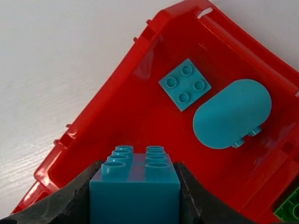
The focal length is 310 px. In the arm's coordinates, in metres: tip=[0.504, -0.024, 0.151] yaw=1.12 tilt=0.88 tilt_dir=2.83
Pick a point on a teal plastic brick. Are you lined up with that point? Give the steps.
Teal plastic brick: at (133, 199)
Going straight down, the gripper lands at: (138, 169)
Gap right in the image ≈ 0.006 m
Gap up in the image ≈ -0.005 m
Image right, in the arm's axes = (cos(yaw), sin(yaw)) = (cos(1.12), sin(1.12)) = (0.436, 0.900)
Image up, in the arm's axes = (-sin(yaw), cos(yaw)) = (-0.900, 0.436)
Move = gap right × image right + gap up × image up = 0.006 × (0.436, 0.900) + (-0.005) × (-0.900, 0.436) = (0.007, 0.003) m
Target = tip + move = (0.504, -0.024) + (0.007, 0.003) = (0.511, -0.021) m
Length of the move = √(0.007² + 0.003²) = 0.008 m
Lined up (within 0.02 m)? 0.008 < 0.02, so yes
